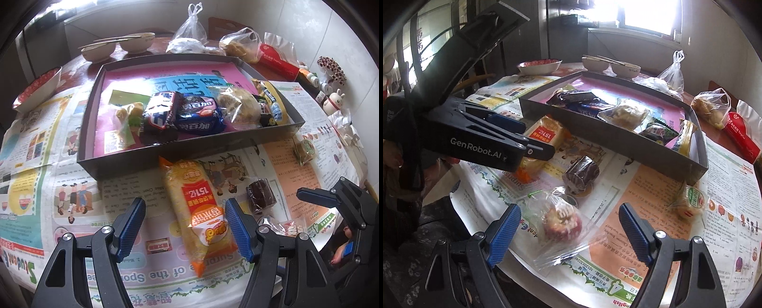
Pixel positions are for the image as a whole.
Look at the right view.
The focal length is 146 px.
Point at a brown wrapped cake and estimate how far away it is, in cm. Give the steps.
Location: (580, 174)
Edges: (570, 166), (588, 184)
Size in pixels = √((588 − 570)² + (184 − 166)²) = 25 px
Real size ≈ 2.5 cm
Distance from the camera = focal length × real size ÷ size in pixels = 146 × 2.5 ÷ 25 = 14.6 cm
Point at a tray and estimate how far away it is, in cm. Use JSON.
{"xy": [608, 140], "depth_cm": 18.0}
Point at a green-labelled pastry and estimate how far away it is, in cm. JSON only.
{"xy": [691, 201], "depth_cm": 10.9}
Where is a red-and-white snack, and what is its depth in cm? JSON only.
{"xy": [561, 220], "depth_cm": 11.0}
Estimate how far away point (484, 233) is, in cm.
7.0
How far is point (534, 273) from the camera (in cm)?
9.3
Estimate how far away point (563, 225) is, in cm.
10.8
